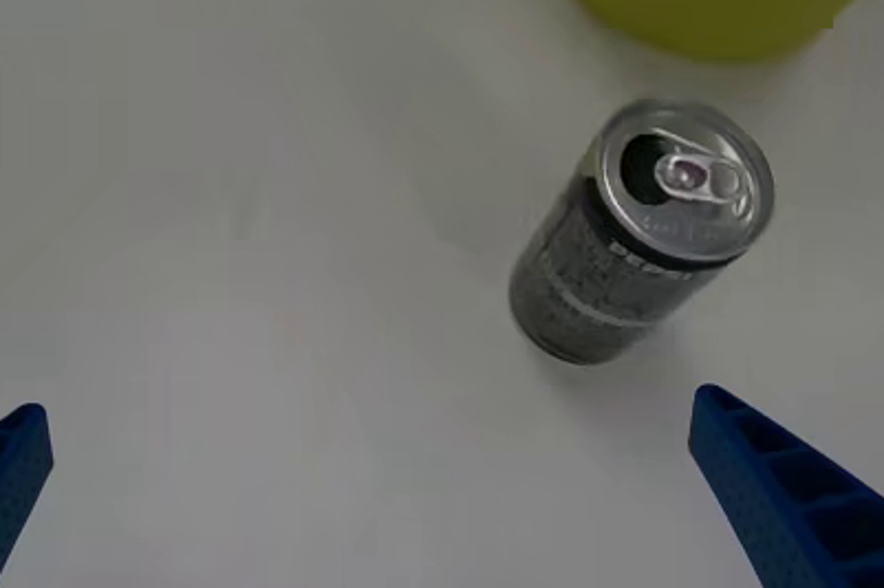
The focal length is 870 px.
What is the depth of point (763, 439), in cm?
12.7
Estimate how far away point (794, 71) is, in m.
0.40
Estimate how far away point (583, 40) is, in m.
0.39
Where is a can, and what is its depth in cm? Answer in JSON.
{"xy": [655, 205], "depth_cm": 23.8}
